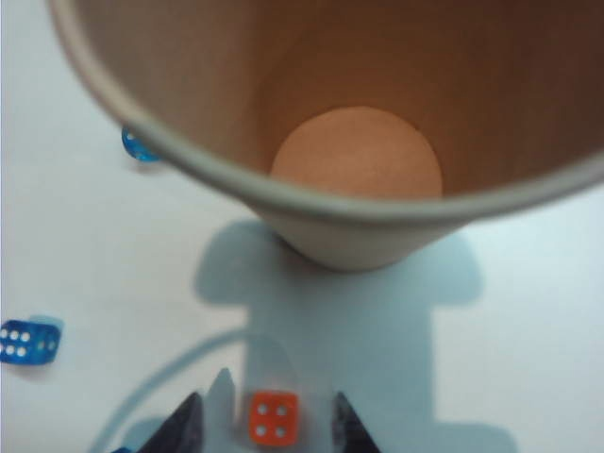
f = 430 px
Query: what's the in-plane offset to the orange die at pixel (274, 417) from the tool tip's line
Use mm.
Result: Right by 1 mm / down by 15 mm
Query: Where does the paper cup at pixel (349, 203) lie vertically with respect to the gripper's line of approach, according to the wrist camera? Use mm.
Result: Up by 64 mm
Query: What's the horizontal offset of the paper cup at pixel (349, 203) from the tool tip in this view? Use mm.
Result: Right by 13 mm
